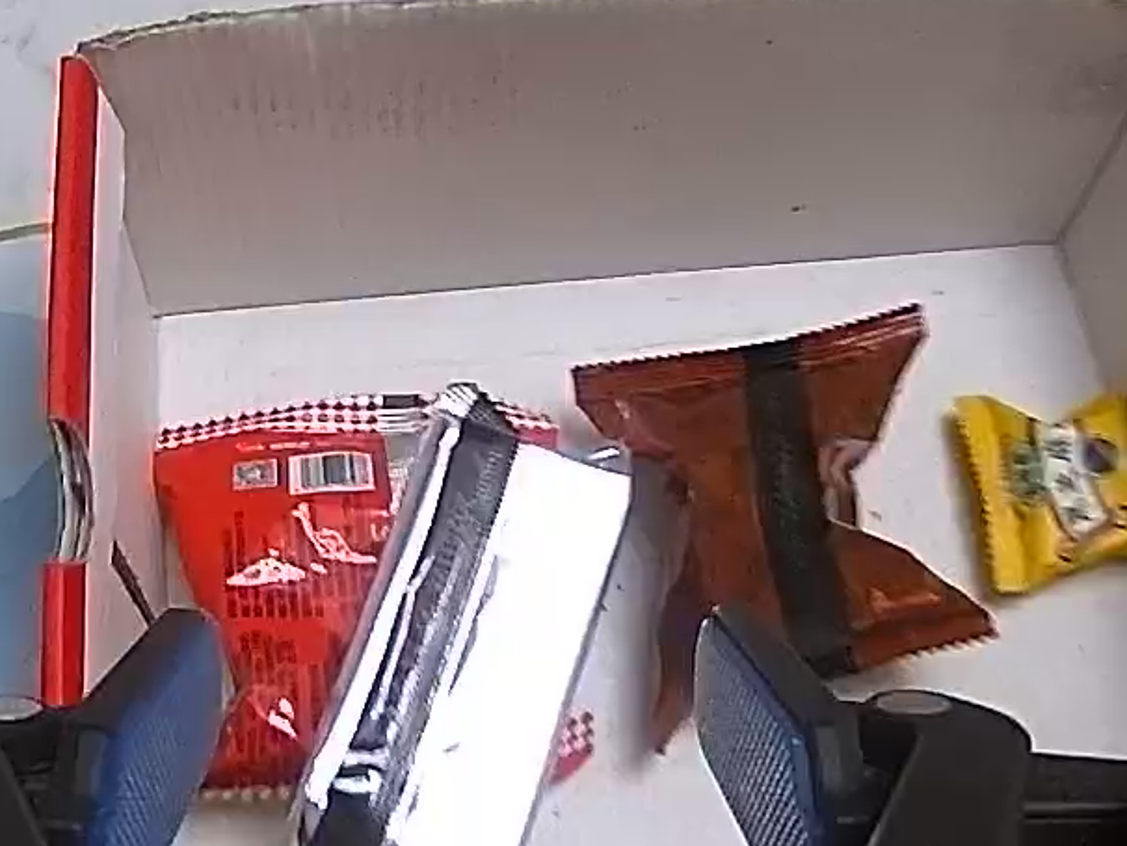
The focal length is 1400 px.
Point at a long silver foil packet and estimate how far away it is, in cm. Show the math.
Position in the image: (430, 768)
Edges: (351, 646), (562, 717)
Size in the image = sqrt((562 - 351)**2 + (717 - 646)**2) = 223 px
True size ~ 4.6 cm
Depth = focal length * true size / size in the image = 1400 * 4.6 / 223 = 28.9 cm
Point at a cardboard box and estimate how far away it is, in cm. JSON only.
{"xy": [294, 205], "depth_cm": 35.0}
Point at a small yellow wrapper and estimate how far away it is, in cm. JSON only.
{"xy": [1059, 499], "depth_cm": 33.7}
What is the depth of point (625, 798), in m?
0.313
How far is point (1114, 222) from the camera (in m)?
0.365
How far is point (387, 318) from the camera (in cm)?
38.4
